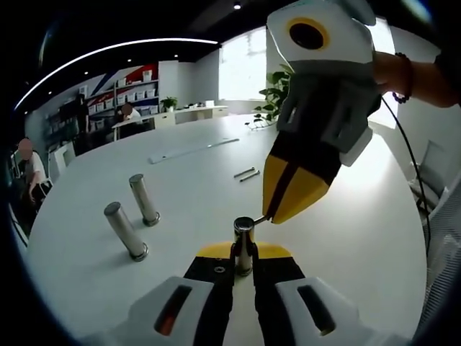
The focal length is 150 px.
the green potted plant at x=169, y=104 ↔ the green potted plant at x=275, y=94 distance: 2.991 m
